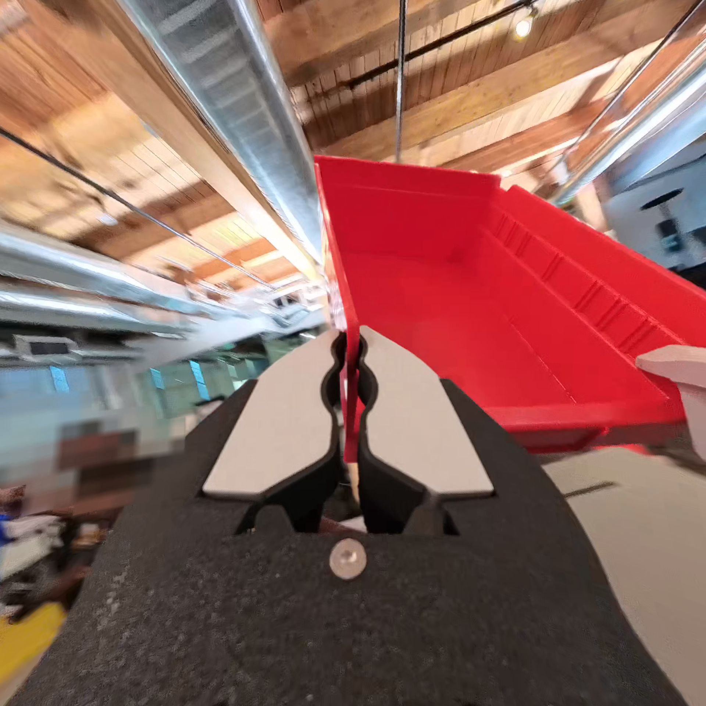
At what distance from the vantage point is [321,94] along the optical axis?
256.6cm

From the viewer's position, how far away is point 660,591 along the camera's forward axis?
0.435 meters

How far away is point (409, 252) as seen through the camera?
0.372m

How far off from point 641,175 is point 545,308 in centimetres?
645.6

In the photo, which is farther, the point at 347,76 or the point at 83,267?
the point at 83,267

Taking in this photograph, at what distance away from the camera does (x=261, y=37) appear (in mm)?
1304

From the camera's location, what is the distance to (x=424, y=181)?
323 millimetres

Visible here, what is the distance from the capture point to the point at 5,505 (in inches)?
62.58

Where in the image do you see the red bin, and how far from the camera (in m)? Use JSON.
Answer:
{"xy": [477, 305], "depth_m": 0.318}

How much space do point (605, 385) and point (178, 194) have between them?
3931mm

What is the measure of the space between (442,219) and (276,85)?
5.784 feet

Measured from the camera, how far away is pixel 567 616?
43 millimetres

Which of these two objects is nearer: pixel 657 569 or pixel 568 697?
pixel 568 697

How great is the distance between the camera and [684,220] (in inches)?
166.23

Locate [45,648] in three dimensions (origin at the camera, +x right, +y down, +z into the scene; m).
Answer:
(-0.882, 0.847, 0.849)

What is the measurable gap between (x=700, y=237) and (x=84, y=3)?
5.565 m

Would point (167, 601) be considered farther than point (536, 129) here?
No

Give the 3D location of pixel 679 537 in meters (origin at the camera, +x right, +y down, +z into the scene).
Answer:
(0.559, 0.316, 0.507)
